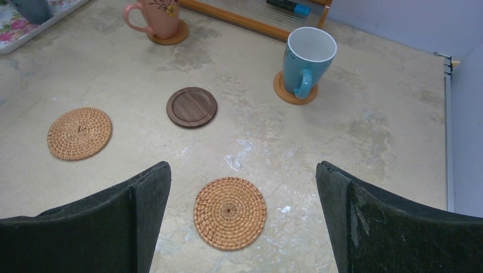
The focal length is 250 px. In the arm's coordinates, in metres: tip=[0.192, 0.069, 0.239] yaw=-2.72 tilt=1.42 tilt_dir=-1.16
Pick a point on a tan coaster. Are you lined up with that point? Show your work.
Tan coaster: pixel (230, 209)
Where the gripper would land if lowered straight down: (234, 232)
Gap right in the image ≈ -0.007 m
Gap up in the image ≈ 0.033 m
Image right, in the arm's axes = (cos(yaw), sin(yaw)) = (cos(-2.72), sin(-2.72)) = (-0.912, -0.409)
Image up, in the arm's axes = (-sin(yaw), cos(yaw)) = (0.409, -0.912)
Move = gap right × image right + gap up × image up = -0.007 × (-0.912, -0.409) + 0.033 × (0.409, -0.912) = (0.020, -0.027) m
New position = tip + move = (0.192, 0.069) + (0.020, -0.027) = (0.212, 0.042) m
Distance to move = √(0.020² + (-0.027)²) = 0.034 m
Lined up (within 0.02 m)? 0.034 ≥ 0.02, so no
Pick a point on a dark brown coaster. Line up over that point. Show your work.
Dark brown coaster: pixel (192, 106)
Where the gripper would land if lowered straight down: (234, 232)
Gap right in the image ≈ -0.082 m
Gap up in the image ≈ 0.214 m
Image right, in the arm's axes = (cos(yaw), sin(yaw)) = (cos(-2.72), sin(-2.72)) = (-0.912, -0.409)
Image up, in the arm's axes = (-sin(yaw), cos(yaw)) = (0.409, -0.912)
Move = gap right × image right + gap up × image up = -0.082 × (-0.912, -0.409) + 0.214 × (0.409, -0.912) = (0.162, -0.162) m
New position = tip + move = (0.192, 0.069) + (0.162, -0.162) = (0.354, -0.093) m
Distance to move = √(0.162² + (-0.162)²) = 0.229 m
Lined up already (within 0.02 m)? 0.229 ≥ 0.02, so no
